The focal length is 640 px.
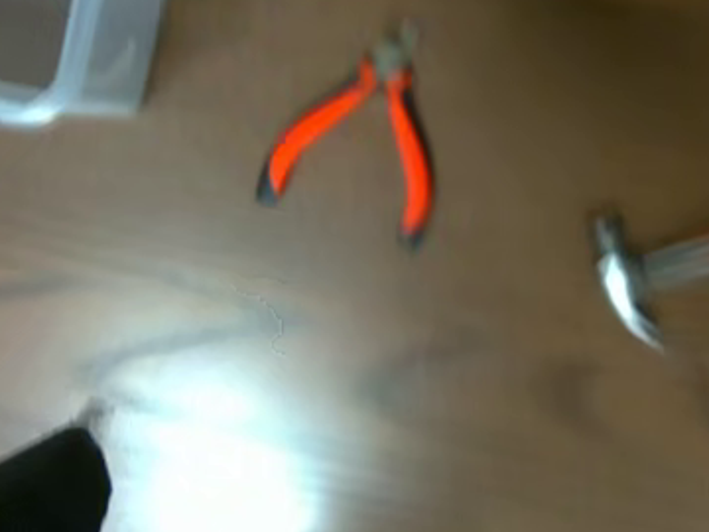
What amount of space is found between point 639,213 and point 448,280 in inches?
3.99

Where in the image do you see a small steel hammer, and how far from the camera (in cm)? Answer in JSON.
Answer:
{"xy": [678, 266], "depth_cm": 31.0}

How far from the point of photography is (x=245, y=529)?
33.6 cm

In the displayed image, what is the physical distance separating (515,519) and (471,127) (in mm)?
203

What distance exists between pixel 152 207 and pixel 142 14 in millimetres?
88

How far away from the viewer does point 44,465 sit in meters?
0.086

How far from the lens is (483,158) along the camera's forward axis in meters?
0.307

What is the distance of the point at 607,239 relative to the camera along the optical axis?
12.18 inches

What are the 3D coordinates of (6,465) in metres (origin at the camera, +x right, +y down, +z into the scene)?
(-0.042, 0.024, 0.082)

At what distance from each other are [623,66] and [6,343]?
330mm

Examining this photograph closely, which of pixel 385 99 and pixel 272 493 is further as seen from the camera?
pixel 272 493

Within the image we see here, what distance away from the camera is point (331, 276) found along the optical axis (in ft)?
1.040

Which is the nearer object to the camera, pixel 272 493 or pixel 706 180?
pixel 706 180

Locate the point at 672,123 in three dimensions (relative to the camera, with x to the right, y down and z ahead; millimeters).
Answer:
(158, -71, 301)

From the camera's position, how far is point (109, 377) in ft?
1.073

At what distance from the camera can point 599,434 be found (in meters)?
0.323

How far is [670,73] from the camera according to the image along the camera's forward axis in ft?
0.978
